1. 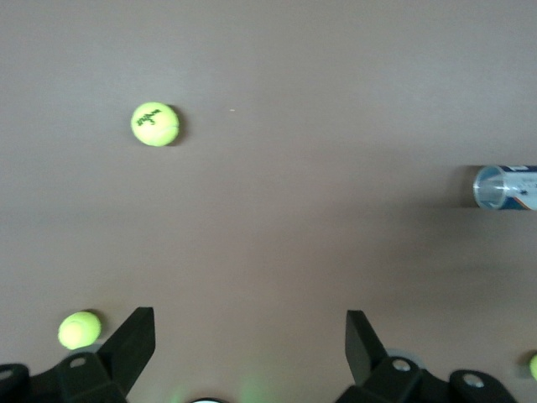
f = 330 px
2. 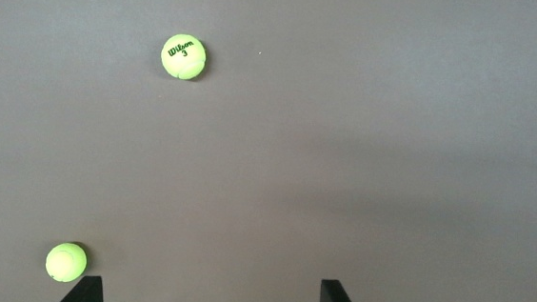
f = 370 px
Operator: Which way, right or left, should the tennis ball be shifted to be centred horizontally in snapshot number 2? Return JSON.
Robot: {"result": "right"}
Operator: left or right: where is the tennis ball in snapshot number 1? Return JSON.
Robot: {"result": "left"}
